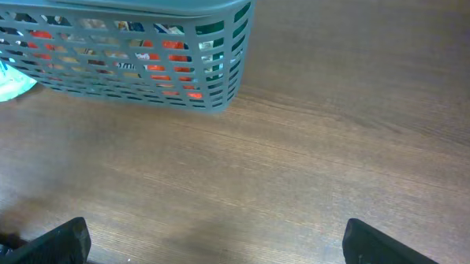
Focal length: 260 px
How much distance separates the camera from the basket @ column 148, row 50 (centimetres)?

25.8 cm

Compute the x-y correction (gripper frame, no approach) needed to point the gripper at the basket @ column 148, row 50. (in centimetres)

7.0 cm to the left and 4.3 cm up

